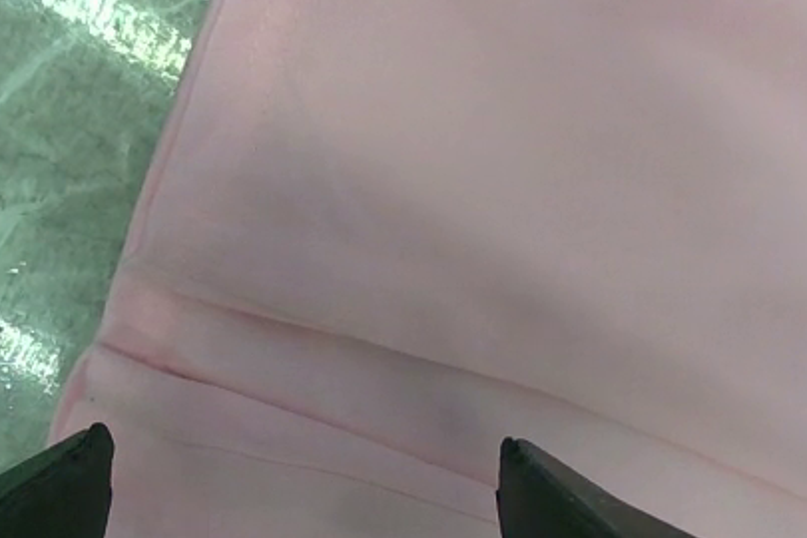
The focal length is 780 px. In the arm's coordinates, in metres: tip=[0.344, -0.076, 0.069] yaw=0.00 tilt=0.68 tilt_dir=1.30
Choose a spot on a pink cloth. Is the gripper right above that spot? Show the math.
Pink cloth: at (560, 164)
Going straight down, the gripper lands at: (265, 378)
Offset right in the picture ~ 0.077 m
Offset up in the picture ~ 0.056 m
Picture right, in the arm's axes = (cos(yaw), sin(yaw)) = (cos(0.00), sin(0.00)) = (1.000, 0.000)
Picture up, in the arm's axes = (-sin(yaw), cos(yaw)) = (0.000, 1.000)
Move = offset right * picture right + offset up * picture up = 0.077 * (1.000, 0.000) + 0.056 * (0.000, 1.000) = (0.077, 0.056) m
New position = tip + move = (0.344, -0.076) + (0.077, 0.056) = (0.421, -0.020) m
Distance to move = sqrt(0.077**2 + 0.056**2) = 0.095 m
Lined up (within 0.02 m)? 0.095 >= 0.02, so no
